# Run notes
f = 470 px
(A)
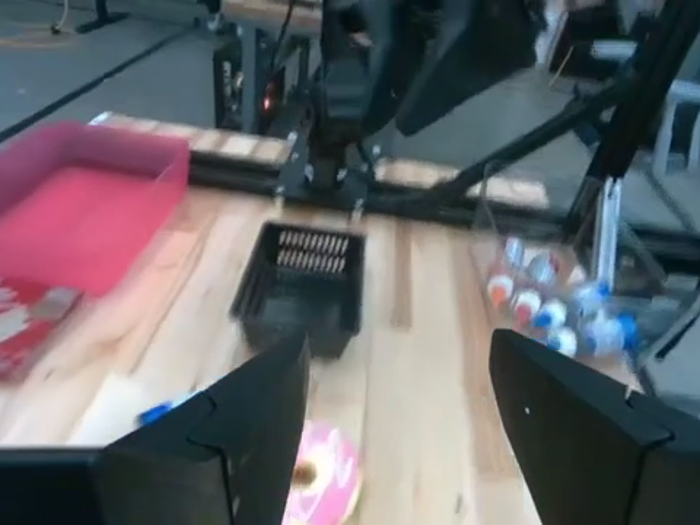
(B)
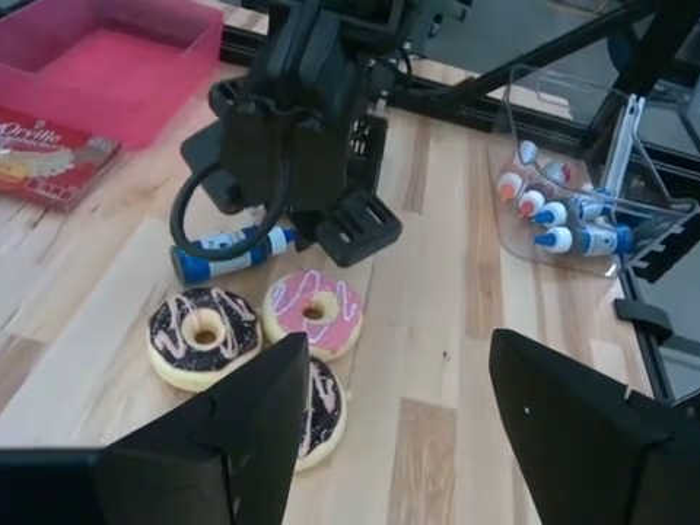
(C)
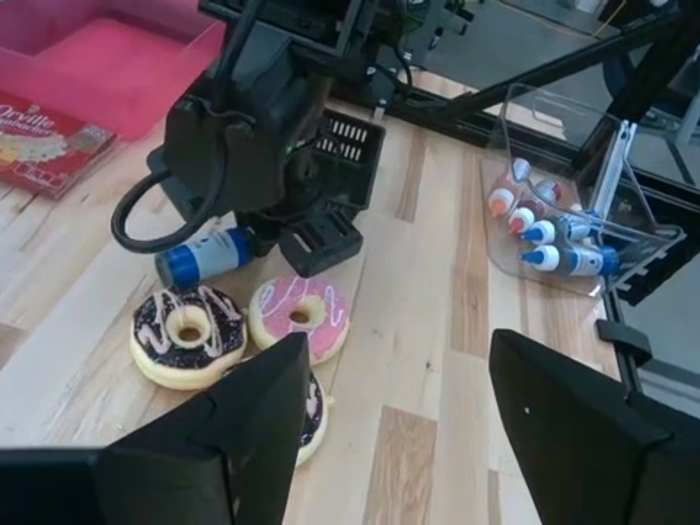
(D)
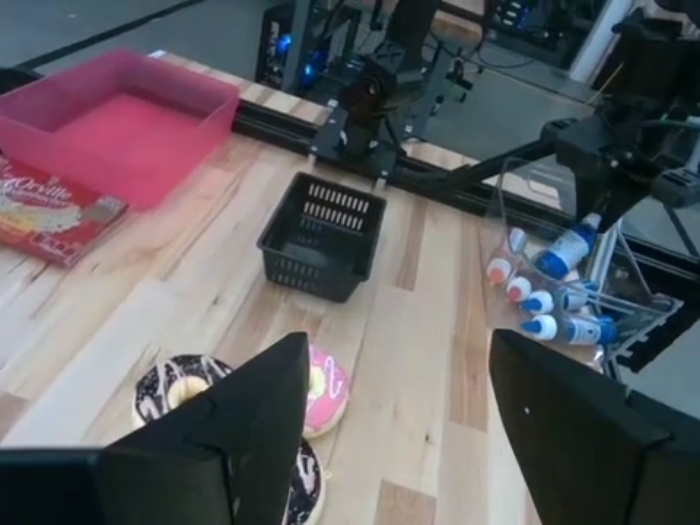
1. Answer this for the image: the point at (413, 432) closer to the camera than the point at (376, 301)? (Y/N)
Y
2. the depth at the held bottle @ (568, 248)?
21.0 inches
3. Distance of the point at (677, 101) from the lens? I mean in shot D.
16.9 inches
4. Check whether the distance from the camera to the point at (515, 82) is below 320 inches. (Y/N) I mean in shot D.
Y
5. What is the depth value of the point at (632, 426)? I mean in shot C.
2.4 inches
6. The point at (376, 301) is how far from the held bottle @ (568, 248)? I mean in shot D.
9.0 inches
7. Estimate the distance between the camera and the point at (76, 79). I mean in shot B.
22.7 inches
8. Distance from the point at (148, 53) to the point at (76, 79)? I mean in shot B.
4.4 inches
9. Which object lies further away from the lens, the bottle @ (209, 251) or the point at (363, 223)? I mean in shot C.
the point at (363, 223)
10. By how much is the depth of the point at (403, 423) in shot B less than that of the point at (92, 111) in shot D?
11.5 inches
